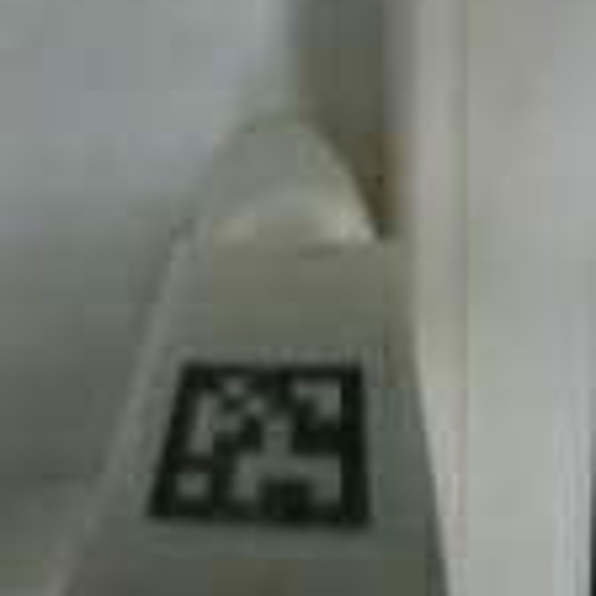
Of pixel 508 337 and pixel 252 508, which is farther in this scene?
pixel 508 337

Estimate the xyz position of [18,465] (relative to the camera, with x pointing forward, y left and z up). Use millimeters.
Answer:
(156, 53, -18)

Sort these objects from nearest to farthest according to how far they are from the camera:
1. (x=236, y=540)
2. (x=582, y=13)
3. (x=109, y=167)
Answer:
(x=236, y=540)
(x=582, y=13)
(x=109, y=167)

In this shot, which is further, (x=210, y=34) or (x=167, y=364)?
(x=210, y=34)

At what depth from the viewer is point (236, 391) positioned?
91mm

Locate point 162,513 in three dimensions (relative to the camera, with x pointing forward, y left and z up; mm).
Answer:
(78, 13, -11)

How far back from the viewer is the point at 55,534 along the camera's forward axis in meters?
0.147

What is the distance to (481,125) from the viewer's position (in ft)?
0.421

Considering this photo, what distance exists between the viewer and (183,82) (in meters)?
0.147

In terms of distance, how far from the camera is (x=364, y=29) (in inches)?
5.89

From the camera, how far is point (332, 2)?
0.148 metres

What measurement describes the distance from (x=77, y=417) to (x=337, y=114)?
0.190 feet

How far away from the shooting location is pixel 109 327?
154mm

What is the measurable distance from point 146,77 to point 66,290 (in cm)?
2.7

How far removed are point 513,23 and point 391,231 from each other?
0.030m

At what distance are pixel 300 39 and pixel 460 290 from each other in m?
0.038

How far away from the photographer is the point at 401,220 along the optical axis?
0.137 m

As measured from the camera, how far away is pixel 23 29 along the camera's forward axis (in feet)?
0.467

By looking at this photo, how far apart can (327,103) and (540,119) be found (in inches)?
1.50

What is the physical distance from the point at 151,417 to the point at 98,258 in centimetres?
6.7

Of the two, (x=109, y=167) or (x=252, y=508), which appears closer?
(x=252, y=508)

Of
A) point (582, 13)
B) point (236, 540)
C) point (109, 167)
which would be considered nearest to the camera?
point (236, 540)

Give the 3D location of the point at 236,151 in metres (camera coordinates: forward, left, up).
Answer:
(0.145, 0.011, 0.014)
